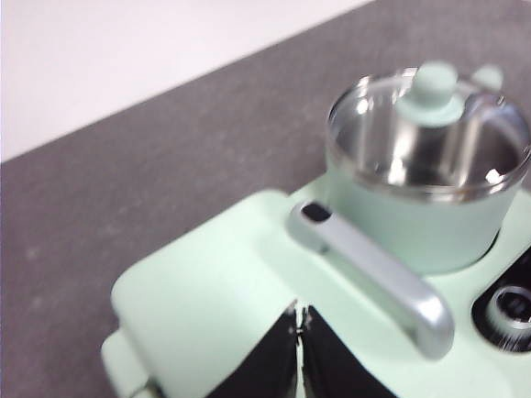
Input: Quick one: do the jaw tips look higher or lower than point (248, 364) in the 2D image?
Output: higher
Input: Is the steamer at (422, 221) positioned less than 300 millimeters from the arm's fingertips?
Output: yes
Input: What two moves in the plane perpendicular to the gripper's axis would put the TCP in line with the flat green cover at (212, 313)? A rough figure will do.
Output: left by 62 millimeters, down by 90 millimeters
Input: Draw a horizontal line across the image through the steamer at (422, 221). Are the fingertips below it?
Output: yes
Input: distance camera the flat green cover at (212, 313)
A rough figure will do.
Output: 289 millimeters
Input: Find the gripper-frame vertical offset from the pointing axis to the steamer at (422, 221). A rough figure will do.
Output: down by 33 millimeters
